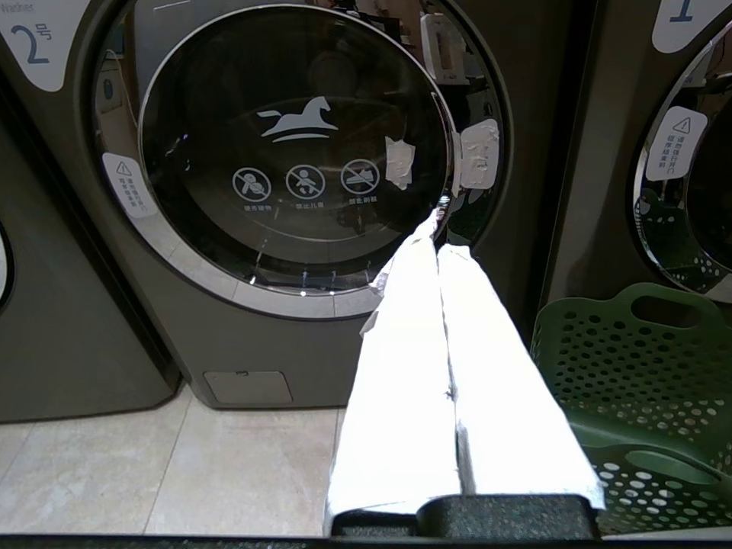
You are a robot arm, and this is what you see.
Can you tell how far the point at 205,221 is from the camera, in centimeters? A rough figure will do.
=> Depth: 75 centimeters.
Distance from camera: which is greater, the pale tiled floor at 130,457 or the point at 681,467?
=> The pale tiled floor at 130,457 is further.
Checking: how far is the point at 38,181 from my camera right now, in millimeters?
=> 722 millimeters from the camera.
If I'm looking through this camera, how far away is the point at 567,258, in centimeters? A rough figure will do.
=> The point at 567,258 sits about 79 centimeters away.
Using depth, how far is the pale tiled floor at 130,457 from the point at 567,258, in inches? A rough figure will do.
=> About 37 inches apart.
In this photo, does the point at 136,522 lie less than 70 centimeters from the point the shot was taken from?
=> No
